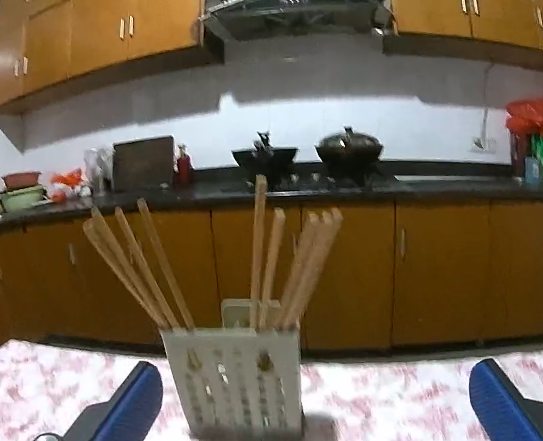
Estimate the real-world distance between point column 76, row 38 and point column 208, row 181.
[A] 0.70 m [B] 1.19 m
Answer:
[B] 1.19 m
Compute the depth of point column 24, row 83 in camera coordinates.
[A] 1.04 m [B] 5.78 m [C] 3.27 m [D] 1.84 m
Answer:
[D] 1.84 m
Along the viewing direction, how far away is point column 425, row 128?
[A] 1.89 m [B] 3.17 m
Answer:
[A] 1.89 m
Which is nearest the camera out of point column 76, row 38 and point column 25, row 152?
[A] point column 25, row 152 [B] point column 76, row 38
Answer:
[B] point column 76, row 38
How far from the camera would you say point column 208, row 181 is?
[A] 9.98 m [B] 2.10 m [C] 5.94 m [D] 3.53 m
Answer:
[B] 2.10 m
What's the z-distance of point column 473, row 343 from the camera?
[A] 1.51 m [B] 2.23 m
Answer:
[A] 1.51 m
